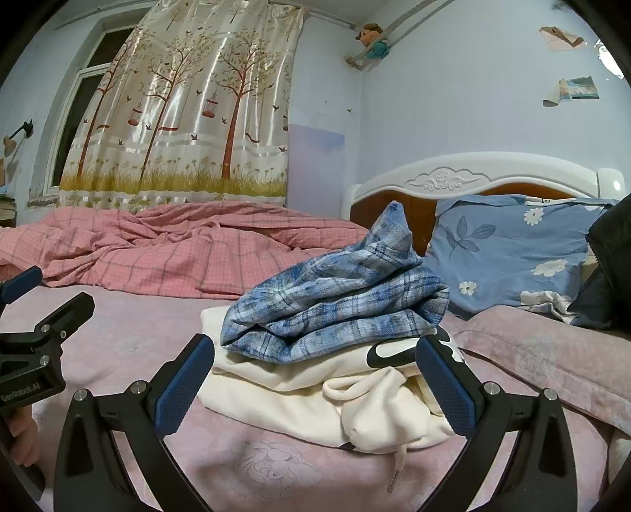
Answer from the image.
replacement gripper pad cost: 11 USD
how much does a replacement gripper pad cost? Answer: A replacement gripper pad costs 11 USD.
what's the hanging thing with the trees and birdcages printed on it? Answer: It's a curtain.
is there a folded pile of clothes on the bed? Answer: Yes, there's a folded pile sitting on the bed.
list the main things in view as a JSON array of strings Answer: ["bed", "headboard", "curtain", "window", "blue pillow", "pink pillow", "pink checked blanket", "blue plaid cloth", "cream garment", "gripper jaws"]
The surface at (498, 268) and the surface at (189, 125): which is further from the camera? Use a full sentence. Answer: Of the two, the surface at (498, 268) and the surface at (189, 125), the farther is the surface at (189, 125).
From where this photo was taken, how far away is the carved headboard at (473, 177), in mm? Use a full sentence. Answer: The distance from the camera to the carved headboard at (473, 177) is 682 millimetres.
